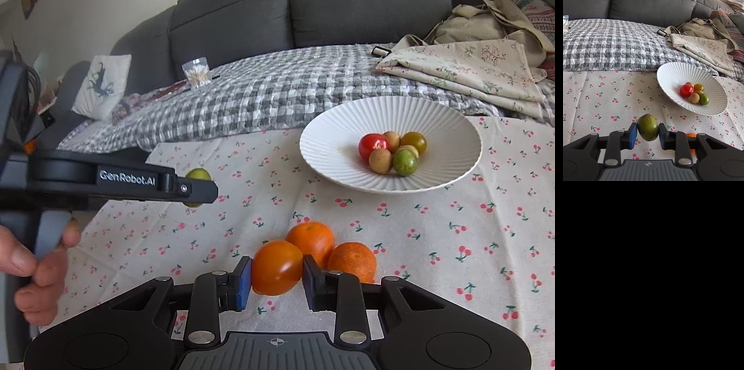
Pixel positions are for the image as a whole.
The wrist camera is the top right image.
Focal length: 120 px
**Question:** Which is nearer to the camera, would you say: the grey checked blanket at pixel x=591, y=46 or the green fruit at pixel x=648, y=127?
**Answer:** green fruit

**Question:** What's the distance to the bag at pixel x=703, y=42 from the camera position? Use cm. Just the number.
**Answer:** 54.8

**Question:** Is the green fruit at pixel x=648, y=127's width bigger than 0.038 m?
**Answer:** Nope

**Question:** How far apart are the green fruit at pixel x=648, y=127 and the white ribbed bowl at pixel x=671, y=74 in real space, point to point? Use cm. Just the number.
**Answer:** 24.9

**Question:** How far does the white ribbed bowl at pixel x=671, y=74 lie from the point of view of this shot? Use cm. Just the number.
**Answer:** 35.9

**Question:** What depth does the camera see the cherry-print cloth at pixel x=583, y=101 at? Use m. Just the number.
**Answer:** 0.260

